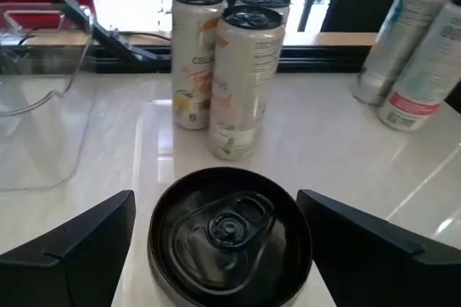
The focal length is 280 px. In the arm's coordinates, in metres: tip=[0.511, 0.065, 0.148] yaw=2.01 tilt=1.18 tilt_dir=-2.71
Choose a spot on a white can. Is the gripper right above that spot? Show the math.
White can: at (429, 78)
Spot straight below the gripper: (219, 200)
Error right in the picture ≈ 0.273 m
Error up in the picture ≈ 0.232 m
Picture right, in the arm's axes = (cos(yaw), sin(yaw)) = (cos(2.01), sin(2.01)) = (-0.425, 0.905)
Picture up, in the arm's axes = (-sin(yaw), cos(yaw)) = (-0.905, -0.425)
Move = error right × picture right + error up × picture up = 0.273 × (-0.425, 0.905) + 0.232 × (-0.905, -0.425) = (-0.326, 0.148) m
New position = tip + move = (0.511, 0.065) + (-0.326, 0.148) = (0.185, 0.213) m
Length of the move = √((-0.326)² + 0.148²) = 0.358 m
Lined up (within 0.02 m)? 0.358 ≥ 0.02, so no
